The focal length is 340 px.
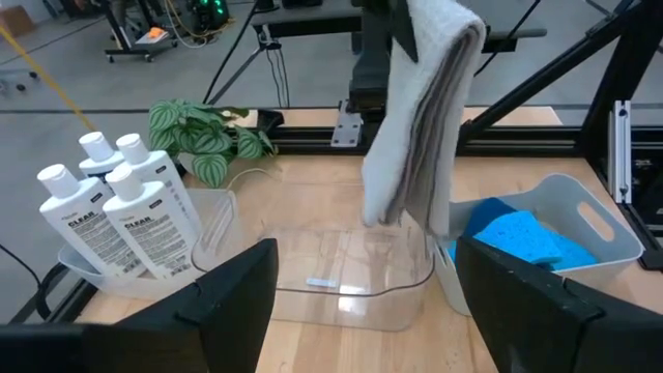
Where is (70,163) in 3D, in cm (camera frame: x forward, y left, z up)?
(236.5, 187.8, 18.9)

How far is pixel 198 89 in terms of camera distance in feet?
10.03

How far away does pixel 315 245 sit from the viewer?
0.49 meters

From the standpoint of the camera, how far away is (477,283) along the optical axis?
9.3 cm

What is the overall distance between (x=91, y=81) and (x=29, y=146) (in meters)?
1.18

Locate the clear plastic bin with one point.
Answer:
(342,263)

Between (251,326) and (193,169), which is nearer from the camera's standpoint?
(251,326)

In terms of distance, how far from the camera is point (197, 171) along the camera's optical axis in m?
0.53

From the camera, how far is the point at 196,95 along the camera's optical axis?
2.96 m

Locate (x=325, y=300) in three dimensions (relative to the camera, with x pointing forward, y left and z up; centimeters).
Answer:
(41.8, 1.1, -13.9)

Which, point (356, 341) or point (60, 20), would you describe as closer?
point (356, 341)

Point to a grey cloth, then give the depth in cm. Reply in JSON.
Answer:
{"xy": [421, 114], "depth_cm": 24.3}

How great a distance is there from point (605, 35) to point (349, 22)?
604mm

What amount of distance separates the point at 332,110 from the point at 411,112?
21.26 inches

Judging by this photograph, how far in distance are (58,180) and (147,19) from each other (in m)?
4.78

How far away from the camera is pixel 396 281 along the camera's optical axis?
0.43 m

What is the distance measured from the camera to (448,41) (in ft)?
0.65

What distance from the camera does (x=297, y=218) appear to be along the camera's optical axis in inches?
20.94

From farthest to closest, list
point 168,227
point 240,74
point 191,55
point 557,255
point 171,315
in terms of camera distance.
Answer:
point 191,55 > point 240,74 > point 168,227 > point 557,255 > point 171,315
